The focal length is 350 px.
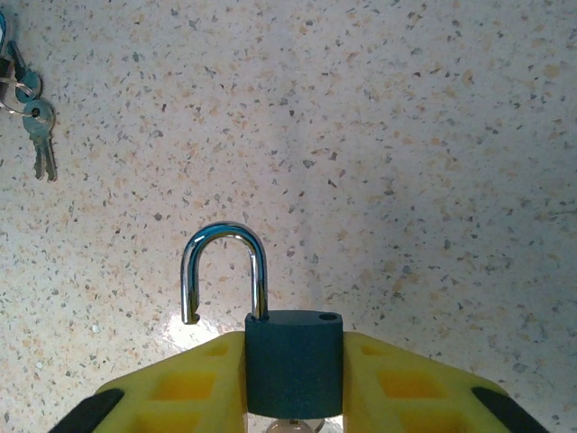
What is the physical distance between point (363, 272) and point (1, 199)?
0.627 ft

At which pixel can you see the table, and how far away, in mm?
[433, 135], 121 mm

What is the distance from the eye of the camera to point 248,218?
14.2 cm

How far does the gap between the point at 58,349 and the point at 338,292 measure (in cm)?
14.2

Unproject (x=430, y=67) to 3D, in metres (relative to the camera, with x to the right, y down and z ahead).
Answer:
(0.049, -0.053, 0.122)

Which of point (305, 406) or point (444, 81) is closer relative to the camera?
point (305, 406)

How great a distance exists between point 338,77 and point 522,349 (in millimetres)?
112

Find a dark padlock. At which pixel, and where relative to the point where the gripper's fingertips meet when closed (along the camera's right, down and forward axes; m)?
(293, 379), offset (-0.001, 0.002, -0.013)

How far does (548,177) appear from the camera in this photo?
4.36 inches

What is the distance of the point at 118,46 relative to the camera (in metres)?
0.164

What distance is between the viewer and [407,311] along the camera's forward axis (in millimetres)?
123

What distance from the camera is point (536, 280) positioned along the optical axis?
111 millimetres

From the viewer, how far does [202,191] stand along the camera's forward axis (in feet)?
0.487

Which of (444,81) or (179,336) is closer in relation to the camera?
(444,81)

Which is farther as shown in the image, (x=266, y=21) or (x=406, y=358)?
(x=266, y=21)

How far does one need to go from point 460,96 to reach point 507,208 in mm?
41

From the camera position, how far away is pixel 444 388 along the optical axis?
0.064 metres

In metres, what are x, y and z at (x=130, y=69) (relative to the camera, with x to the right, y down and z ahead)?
(-0.073, -0.070, 0.161)

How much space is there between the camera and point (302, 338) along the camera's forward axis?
81 millimetres
